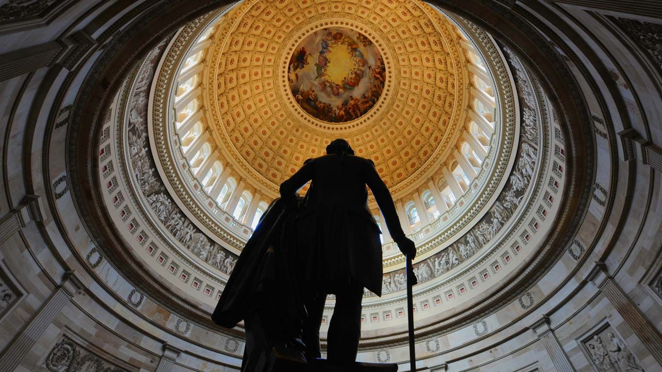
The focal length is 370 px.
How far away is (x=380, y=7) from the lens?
26.1 m

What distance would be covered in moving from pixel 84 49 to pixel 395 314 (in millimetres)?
15763

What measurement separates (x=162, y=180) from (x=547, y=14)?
15614 mm

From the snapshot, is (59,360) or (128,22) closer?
(128,22)

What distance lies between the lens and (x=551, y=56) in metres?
9.28

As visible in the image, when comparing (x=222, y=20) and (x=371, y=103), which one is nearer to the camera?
(x=222, y=20)

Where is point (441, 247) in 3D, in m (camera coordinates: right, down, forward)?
(5.64, 3.12, 18.98)

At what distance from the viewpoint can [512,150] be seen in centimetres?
1648

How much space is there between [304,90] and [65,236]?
72.4 feet

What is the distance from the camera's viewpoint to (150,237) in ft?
50.0

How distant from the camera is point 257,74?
2791 cm

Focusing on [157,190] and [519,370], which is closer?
[519,370]

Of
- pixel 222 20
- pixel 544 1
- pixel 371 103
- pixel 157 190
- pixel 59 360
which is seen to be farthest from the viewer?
pixel 371 103

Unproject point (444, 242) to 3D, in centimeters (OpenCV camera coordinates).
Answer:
(579, 291, 1905)

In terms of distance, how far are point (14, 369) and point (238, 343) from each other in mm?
7814

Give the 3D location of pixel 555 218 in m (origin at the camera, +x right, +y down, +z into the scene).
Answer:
(7.47, 1.09, 12.42)

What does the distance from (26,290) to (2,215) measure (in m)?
2.28

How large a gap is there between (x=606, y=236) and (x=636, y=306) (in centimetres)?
192

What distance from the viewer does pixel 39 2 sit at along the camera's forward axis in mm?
5102

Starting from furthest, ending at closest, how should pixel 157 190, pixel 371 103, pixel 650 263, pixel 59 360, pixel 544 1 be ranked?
pixel 371 103
pixel 157 190
pixel 59 360
pixel 650 263
pixel 544 1

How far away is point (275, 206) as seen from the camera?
4.00 meters

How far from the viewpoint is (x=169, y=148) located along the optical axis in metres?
17.5

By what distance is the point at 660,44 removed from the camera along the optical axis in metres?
5.48
